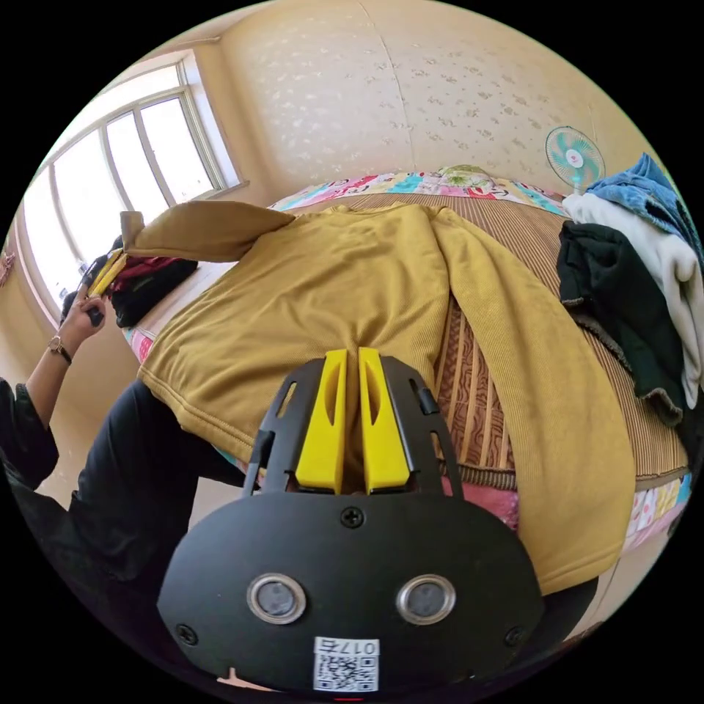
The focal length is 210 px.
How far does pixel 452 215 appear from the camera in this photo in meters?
0.354

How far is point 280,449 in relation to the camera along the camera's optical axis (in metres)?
0.067

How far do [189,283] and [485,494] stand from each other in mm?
794

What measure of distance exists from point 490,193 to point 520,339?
2.956 ft

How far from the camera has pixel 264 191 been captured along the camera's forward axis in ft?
4.752

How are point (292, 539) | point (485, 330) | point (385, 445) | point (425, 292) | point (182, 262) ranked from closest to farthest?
point (292, 539) → point (385, 445) → point (485, 330) → point (425, 292) → point (182, 262)

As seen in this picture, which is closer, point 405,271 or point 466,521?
point 466,521

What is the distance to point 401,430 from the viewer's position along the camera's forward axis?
75 mm

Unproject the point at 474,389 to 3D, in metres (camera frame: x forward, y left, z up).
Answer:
(0.133, -0.088, -0.024)

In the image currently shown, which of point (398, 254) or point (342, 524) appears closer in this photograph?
point (342, 524)

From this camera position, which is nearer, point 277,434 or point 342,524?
point 342,524

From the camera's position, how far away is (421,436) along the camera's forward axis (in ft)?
0.236

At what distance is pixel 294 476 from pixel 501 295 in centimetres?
21.8

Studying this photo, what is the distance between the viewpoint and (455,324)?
17.8 cm

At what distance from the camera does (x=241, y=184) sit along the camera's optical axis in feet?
4.150

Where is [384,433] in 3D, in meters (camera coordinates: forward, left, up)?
(0.074, -0.012, -0.029)

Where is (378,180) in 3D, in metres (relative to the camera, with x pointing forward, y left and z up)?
(0.971, -0.154, 1.058)

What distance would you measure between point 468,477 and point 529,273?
0.842 feet

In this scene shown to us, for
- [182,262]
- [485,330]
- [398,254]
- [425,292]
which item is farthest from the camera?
[182,262]

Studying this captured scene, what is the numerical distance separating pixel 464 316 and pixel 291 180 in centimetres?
205.6

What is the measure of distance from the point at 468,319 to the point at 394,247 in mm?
177

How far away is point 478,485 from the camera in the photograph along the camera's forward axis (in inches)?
3.72

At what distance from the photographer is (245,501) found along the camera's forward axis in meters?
0.045
